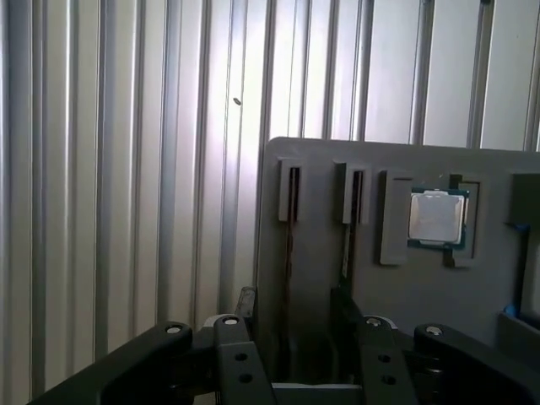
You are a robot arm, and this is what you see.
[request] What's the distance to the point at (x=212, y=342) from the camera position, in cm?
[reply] 10.5 cm.
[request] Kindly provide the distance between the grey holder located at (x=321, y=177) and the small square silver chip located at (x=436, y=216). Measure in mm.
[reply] 75 mm.
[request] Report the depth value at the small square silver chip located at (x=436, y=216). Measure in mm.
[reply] 204 mm.
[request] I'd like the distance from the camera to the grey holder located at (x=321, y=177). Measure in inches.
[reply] 8.1 in.
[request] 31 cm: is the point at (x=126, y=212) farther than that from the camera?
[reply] No.
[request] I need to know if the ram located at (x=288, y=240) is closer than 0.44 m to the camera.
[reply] Yes.
